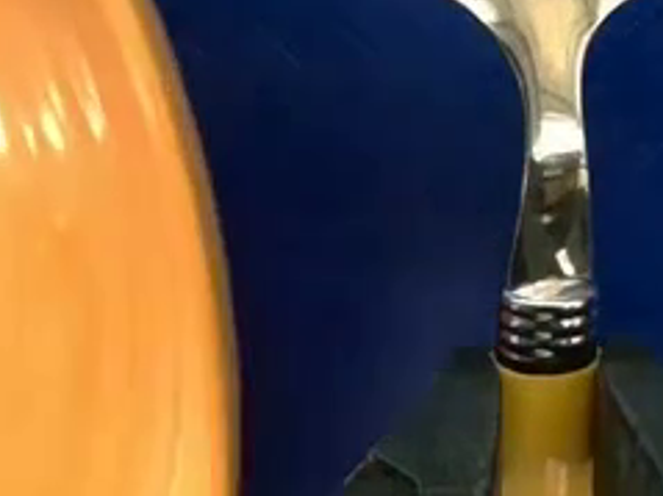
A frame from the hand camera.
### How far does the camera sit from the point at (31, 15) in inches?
It's about 5.1 inches away.

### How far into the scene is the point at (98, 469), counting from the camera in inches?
The camera is 5.9 inches from the point at (98, 469).

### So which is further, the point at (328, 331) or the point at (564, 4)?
I think the point at (328, 331).

